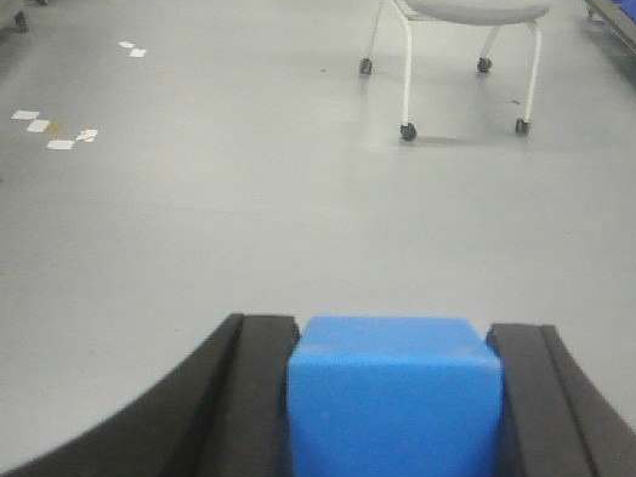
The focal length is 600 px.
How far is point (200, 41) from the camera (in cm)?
271.7
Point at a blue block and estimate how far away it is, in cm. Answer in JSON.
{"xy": [395, 435], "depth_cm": 10.3}
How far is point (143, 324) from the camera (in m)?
1.342
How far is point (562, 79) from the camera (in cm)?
256.8
